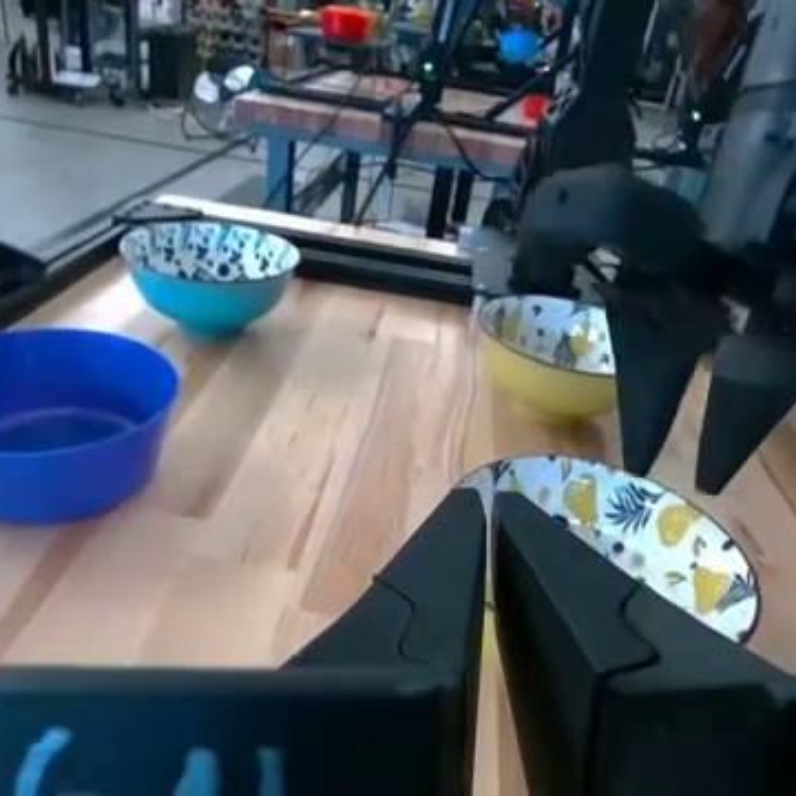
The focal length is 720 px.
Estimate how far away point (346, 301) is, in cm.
58.9
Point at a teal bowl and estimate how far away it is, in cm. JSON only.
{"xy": [211, 286], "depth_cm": 45.2}
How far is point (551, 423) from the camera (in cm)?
46.2
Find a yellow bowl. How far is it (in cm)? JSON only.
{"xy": [525, 361], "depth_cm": 42.4}
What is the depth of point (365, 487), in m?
0.37
